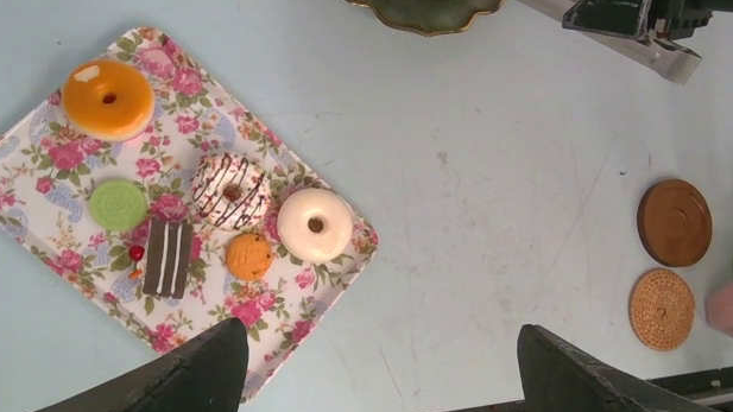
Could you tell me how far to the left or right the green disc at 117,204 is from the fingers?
22.8 cm to the left
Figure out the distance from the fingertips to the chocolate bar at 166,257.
33.4 cm
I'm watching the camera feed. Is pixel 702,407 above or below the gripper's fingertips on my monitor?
Below
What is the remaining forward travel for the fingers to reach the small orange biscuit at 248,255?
22.9 cm
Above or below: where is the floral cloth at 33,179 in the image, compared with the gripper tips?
Above
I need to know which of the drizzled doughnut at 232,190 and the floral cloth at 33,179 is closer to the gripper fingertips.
The drizzled doughnut
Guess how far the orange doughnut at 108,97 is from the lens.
42.1 cm
